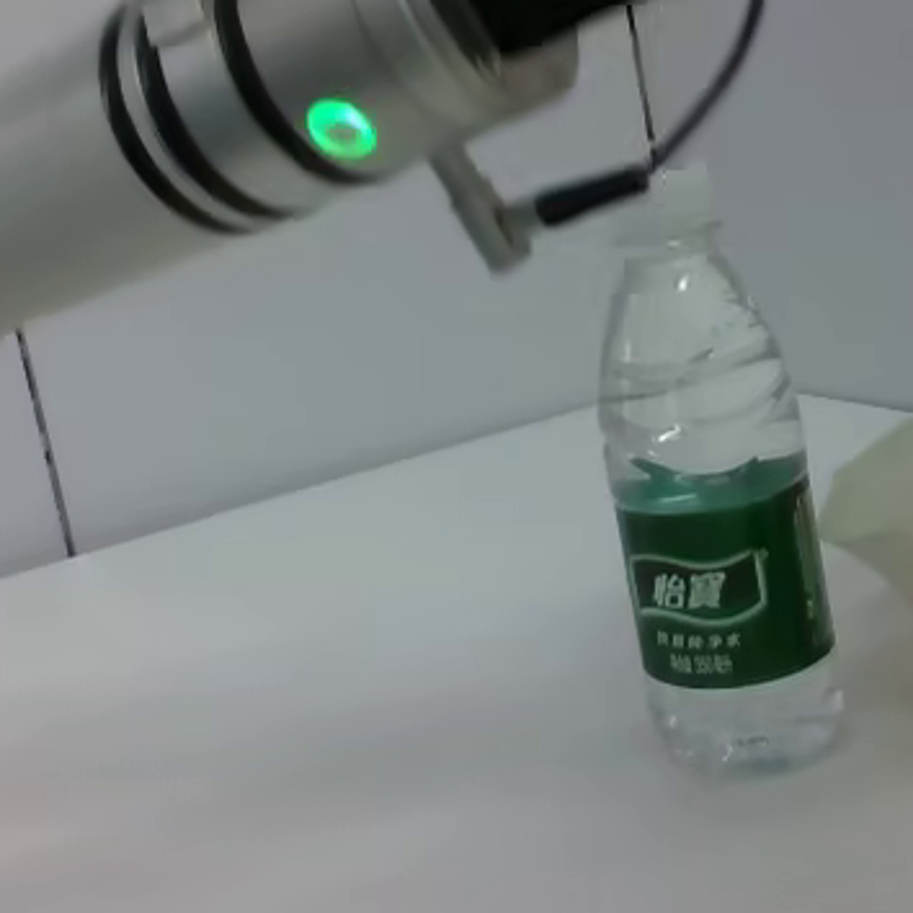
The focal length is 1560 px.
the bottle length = 15.6 cm.
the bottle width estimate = 5.6 cm.
